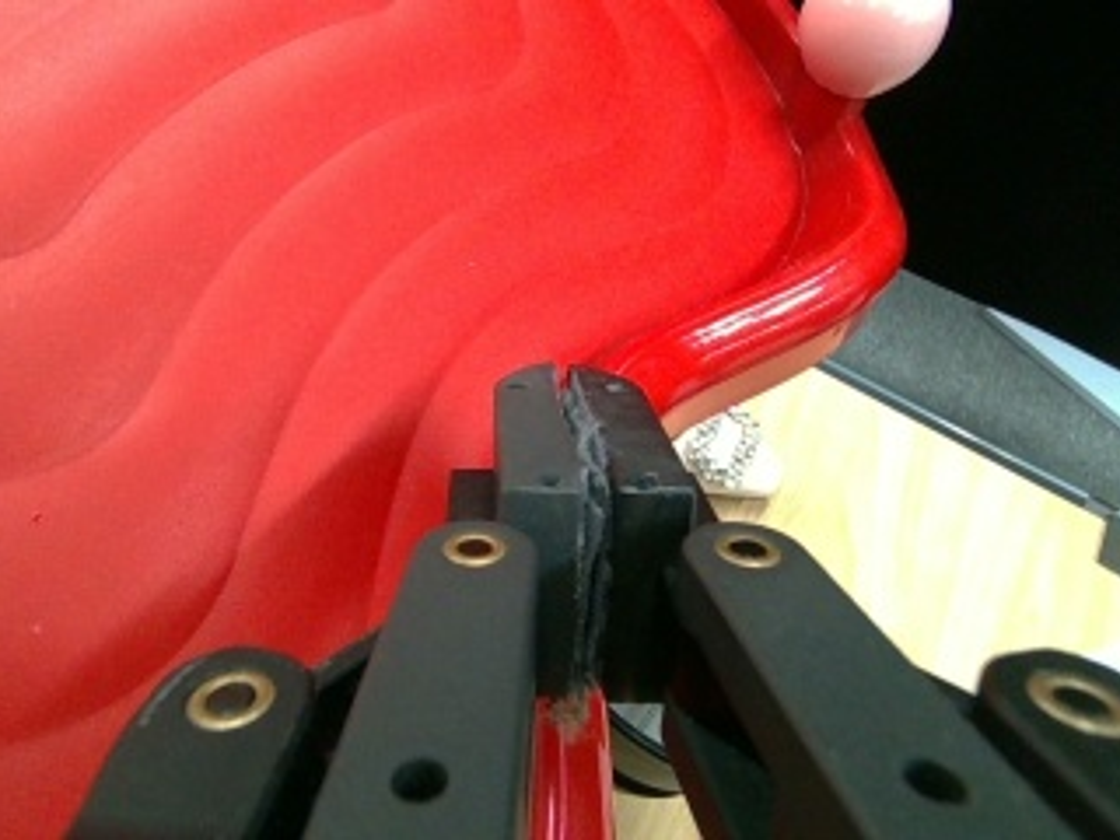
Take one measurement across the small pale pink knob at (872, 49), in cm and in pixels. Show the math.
True span ≈ 2.6 cm
Edge pixels: (803, 49), (932, 49)
Apparent span = 932 − 803 = 129 px
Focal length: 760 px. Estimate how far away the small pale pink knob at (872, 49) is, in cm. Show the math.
Depth = focal length × true span ÷ apparent span = 760 × 2.6 ÷ 129 = 15.3 cm
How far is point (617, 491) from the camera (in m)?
0.081
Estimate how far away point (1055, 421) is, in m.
1.238
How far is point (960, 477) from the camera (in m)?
0.528
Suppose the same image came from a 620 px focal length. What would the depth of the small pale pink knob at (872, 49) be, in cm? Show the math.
Depth = focal length × true span ÷ apparent span = 620 × 2.6 ÷ 129 = 12.5 cm
